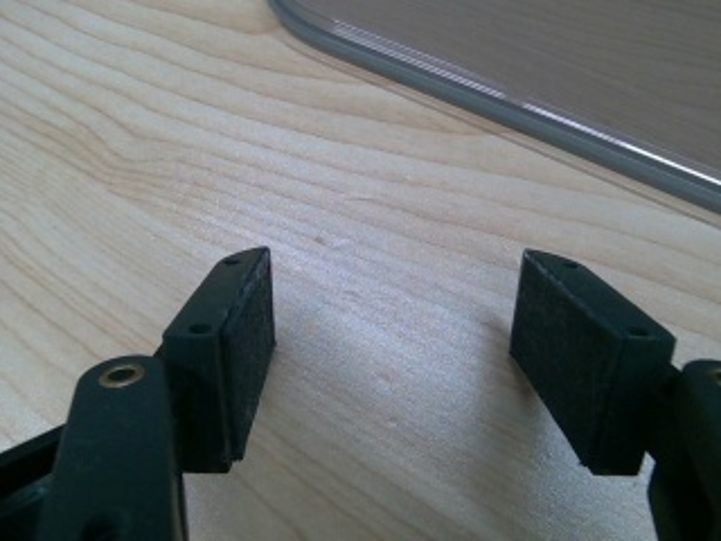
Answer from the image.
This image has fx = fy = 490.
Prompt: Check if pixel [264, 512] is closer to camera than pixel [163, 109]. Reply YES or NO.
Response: YES.

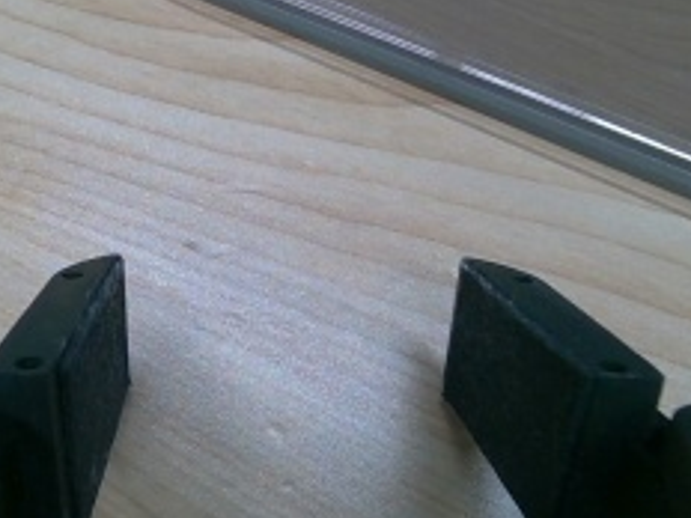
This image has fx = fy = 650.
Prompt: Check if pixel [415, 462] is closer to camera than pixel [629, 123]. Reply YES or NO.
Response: YES.

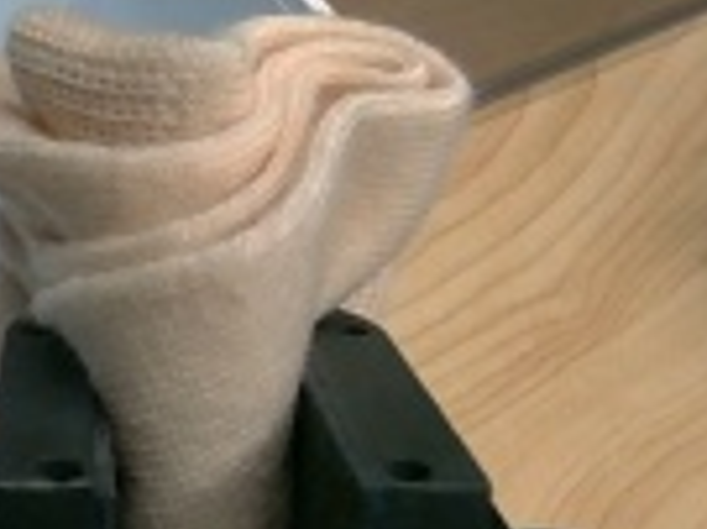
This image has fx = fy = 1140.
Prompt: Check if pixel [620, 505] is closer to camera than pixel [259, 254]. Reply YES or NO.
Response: NO.

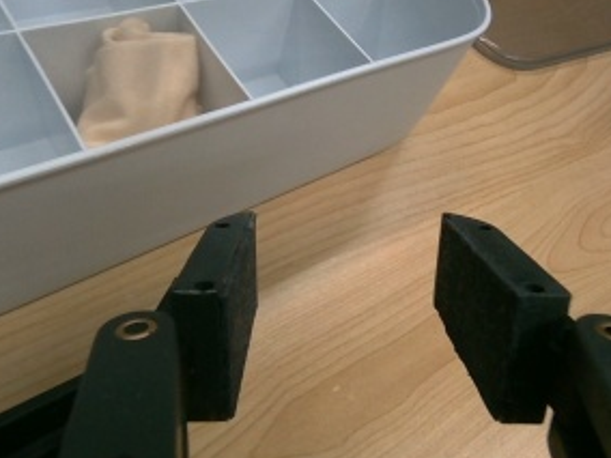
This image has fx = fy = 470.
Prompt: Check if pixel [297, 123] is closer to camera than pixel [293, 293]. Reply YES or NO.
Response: YES.

